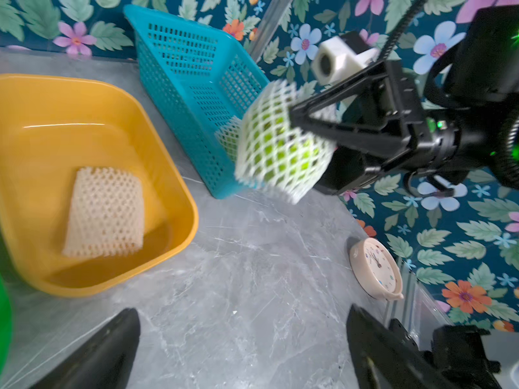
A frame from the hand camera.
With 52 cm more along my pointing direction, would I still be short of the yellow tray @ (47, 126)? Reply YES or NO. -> NO
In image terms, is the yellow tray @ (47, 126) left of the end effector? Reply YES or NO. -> YES
